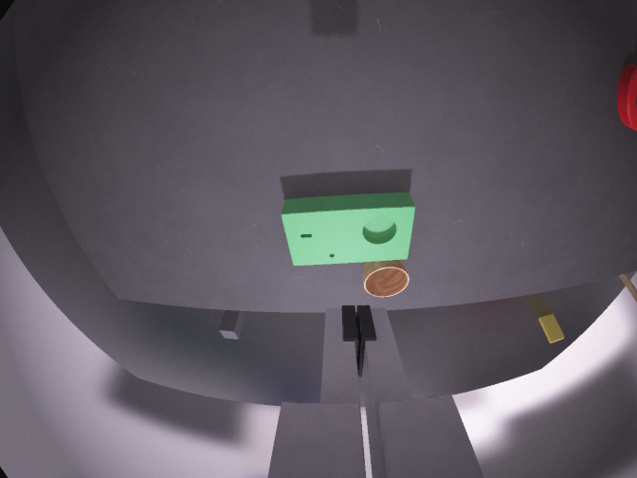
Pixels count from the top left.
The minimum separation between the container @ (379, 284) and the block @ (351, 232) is 0.004 m.
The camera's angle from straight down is 39°.
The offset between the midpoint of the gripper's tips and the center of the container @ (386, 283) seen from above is 0.104 m.
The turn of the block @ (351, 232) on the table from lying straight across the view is 6°.
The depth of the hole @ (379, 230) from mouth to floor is 0.009 m.
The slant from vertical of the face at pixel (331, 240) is 90°.
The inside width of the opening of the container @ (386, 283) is 0.048 m.
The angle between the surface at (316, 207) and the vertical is 2°.
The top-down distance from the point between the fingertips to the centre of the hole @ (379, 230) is 0.040 m.
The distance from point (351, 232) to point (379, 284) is 0.098 m.
